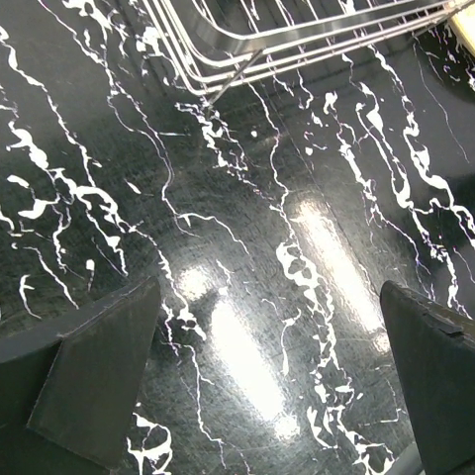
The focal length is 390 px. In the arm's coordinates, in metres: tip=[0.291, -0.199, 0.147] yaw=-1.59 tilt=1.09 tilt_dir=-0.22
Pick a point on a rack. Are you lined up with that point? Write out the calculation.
Rack: at (225, 44)
Where the gripper would land if lowered straight down: (201, 300)
Gap right in the picture ≈ -0.016 m (measured parallel to the ground, though from here the point appears right of the landing spot)
Gap up in the picture ≈ 0.120 m
Picture right, in the arm's axes = (cos(yaw), sin(yaw)) = (cos(-1.59), sin(-1.59)) = (-0.019, -1.000)
Picture up, in the arm's axes = (-sin(yaw), cos(yaw)) = (1.000, -0.019)
Move = gap right · picture right + gap up · picture up = -0.016 · (-0.019, -1.000) + 0.120 · (1.000, -0.019) = (0.120, 0.014) m
Goal = tip + move = (0.291, -0.199) + (0.120, 0.014) = (0.411, -0.185) m
Length of the move = √(0.120² + 0.014²) = 0.121 m
Lined up (within 0.02 m)? 0.121 ≥ 0.02, so no
